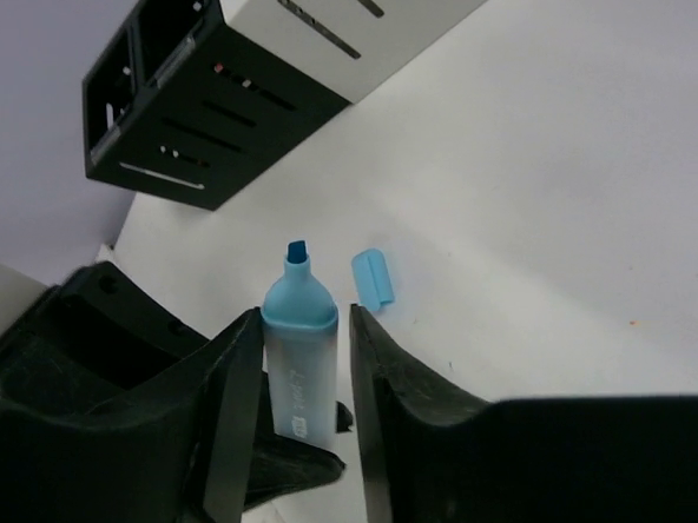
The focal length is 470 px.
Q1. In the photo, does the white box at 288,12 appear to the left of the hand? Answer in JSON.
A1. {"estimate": true}

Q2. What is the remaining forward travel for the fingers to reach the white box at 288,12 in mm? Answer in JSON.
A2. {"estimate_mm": 212}

